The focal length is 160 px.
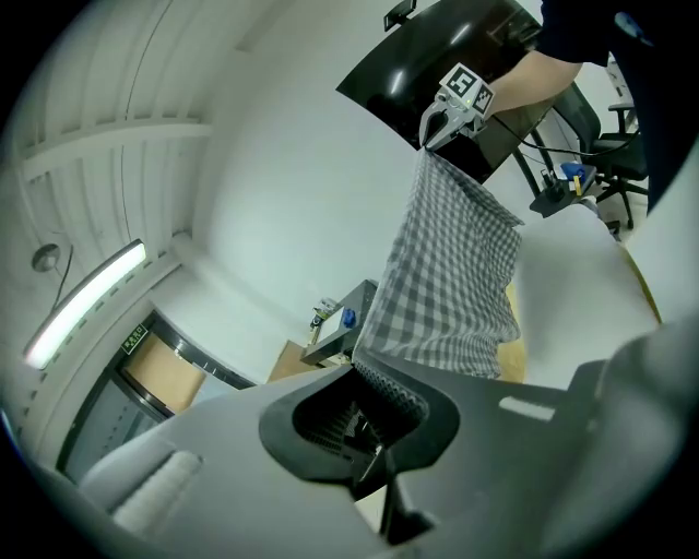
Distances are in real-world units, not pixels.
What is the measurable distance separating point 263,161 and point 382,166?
2.873 feet

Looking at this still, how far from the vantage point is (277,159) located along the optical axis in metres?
0.995

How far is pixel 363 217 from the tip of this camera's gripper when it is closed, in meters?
1.147

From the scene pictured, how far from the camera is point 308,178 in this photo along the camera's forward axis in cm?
105.1

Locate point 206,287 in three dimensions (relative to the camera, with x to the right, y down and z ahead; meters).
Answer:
(-1.770, 0.162, 1.636)

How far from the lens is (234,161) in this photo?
1018 mm

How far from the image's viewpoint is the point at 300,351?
1921mm

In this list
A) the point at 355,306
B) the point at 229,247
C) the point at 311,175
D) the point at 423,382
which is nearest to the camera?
the point at 423,382

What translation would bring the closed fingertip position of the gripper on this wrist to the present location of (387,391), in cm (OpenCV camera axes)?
(1.1, 0.8, -3.5)

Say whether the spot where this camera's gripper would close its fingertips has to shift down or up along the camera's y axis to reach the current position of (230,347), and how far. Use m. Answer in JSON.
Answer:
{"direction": "down", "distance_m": 0.760}

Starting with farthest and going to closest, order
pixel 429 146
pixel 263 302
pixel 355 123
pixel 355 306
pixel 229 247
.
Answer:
pixel 263 302 > pixel 229 247 > pixel 355 306 > pixel 355 123 > pixel 429 146

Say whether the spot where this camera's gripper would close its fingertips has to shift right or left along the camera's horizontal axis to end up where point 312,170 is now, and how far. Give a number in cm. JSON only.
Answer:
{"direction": "left", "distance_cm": 27.6}

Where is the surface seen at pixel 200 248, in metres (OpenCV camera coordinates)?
(-1.853, -0.321, 1.590)

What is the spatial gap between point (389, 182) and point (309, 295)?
1.290 meters

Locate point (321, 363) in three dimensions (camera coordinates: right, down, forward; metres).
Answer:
(-0.332, 0.981, 1.679)

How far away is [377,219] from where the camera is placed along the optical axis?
114.7 centimetres

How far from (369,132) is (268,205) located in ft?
3.069

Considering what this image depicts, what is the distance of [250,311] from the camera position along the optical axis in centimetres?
174.4

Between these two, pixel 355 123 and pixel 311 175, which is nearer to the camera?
pixel 355 123

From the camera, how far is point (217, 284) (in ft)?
5.191

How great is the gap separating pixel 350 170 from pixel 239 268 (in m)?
1.562

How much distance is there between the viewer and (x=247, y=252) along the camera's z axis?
60.05 inches

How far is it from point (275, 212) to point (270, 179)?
26.4 cm

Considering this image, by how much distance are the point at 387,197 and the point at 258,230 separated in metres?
1.141

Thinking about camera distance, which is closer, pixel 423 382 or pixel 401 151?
pixel 423 382

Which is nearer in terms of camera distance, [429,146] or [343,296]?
[429,146]

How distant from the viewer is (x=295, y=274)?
1.573m
